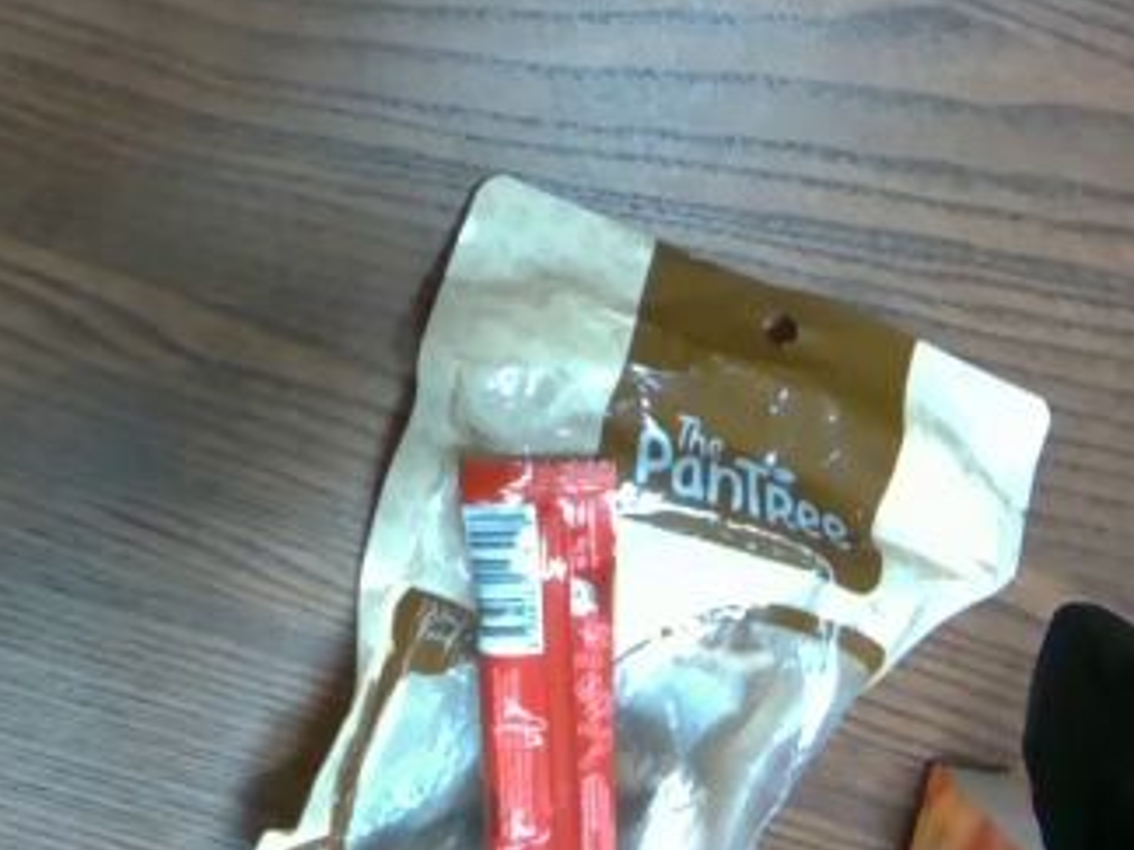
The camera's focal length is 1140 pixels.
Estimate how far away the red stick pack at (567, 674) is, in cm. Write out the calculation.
True size: about 2.7 cm
Edge pixels: (486, 675), (612, 674)
Size in pixels = sqrt((612 - 486)^2 + (675 - 674)^2) = 126 px
Depth = focal length * true size / size in pixels = 1140 * 2.7 / 126 = 24.4 cm
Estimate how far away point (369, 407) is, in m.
0.269
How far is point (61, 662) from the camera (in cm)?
27.6
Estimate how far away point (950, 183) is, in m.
0.270
